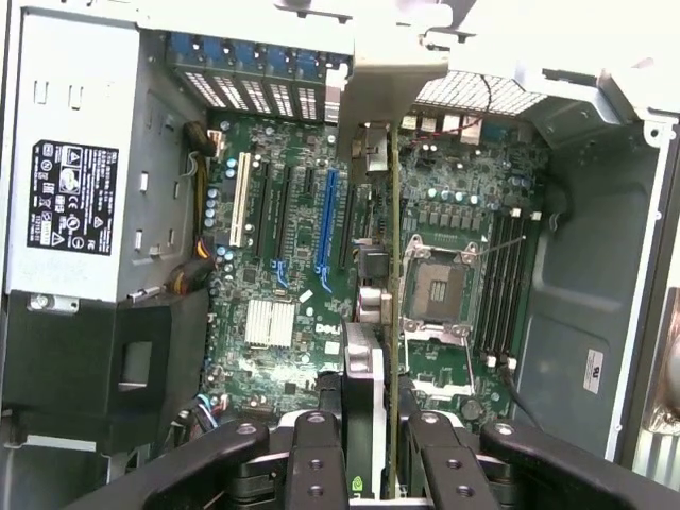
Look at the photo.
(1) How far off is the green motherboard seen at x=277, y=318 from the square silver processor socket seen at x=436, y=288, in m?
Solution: 0.154 m
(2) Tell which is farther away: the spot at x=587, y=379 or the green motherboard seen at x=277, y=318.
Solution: the green motherboard seen at x=277, y=318
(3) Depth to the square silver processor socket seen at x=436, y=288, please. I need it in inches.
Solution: 15.9 in
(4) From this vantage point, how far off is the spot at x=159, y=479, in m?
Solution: 0.080 m
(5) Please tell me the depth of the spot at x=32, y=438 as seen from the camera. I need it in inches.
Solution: 10.4 in
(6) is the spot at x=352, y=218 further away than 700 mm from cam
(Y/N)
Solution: N
